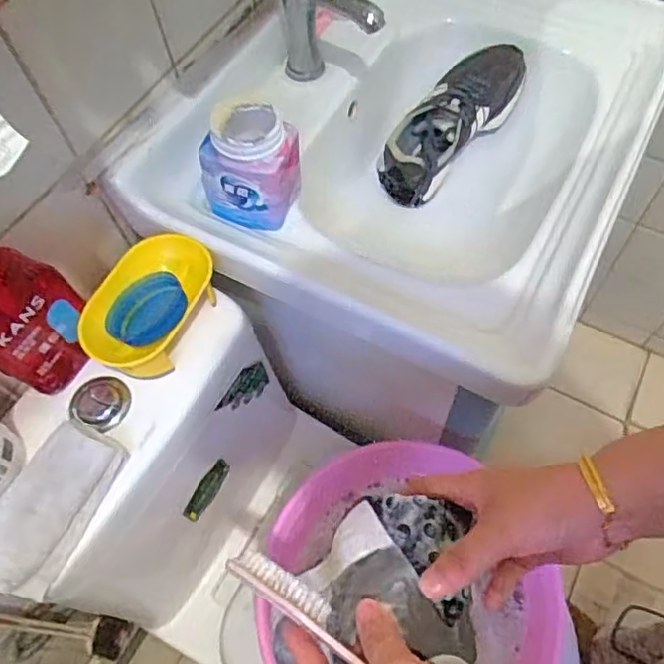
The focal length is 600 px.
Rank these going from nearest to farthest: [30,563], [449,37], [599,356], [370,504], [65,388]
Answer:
1. [370,504]
2. [30,563]
3. [65,388]
4. [449,37]
5. [599,356]

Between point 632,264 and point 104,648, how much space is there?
1.187m

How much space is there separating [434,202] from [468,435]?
333 millimetres

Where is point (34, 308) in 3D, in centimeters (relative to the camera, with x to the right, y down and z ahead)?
(-25.9, -2.1, 53.3)

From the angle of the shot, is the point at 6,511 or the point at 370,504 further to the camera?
the point at 6,511

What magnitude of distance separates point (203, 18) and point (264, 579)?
0.648 metres

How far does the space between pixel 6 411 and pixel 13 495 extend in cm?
13.4

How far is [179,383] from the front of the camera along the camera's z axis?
2.203ft

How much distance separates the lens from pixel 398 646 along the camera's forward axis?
33.2cm

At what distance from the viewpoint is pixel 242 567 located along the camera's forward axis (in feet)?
1.328

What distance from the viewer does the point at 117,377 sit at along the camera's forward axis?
626 mm

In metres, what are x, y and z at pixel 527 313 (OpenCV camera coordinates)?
(0.198, -0.019, 0.594)

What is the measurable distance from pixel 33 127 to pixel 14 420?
289 mm

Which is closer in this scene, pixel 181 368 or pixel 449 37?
pixel 181 368

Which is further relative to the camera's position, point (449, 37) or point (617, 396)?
point (617, 396)

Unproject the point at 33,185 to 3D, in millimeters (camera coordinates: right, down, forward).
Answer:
(-291, -144, 594)

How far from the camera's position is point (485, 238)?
2.530 ft

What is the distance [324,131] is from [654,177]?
0.583m

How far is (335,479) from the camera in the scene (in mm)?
736

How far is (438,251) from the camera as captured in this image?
0.758 meters

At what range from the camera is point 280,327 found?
0.748 metres

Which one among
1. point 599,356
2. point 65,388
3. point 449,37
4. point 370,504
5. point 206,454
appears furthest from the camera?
point 599,356

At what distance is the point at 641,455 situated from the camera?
1.152ft
